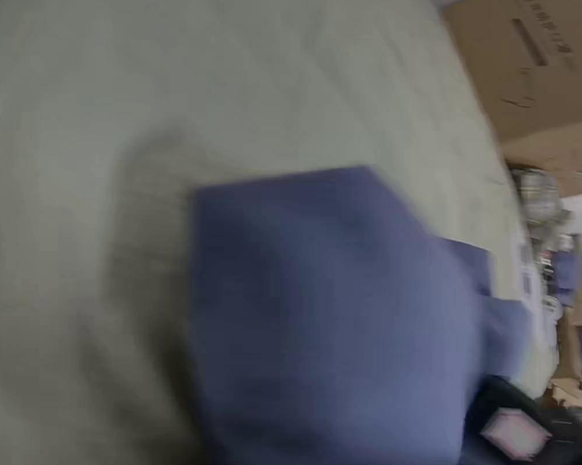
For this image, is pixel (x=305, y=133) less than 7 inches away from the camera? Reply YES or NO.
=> YES.
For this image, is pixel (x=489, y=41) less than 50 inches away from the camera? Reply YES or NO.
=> YES.
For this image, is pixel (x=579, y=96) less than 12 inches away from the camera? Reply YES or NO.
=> NO.
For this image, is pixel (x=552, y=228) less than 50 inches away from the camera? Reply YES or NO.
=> YES.
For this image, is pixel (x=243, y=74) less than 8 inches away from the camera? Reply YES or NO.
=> YES.
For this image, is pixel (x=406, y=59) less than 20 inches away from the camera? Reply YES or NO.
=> YES.
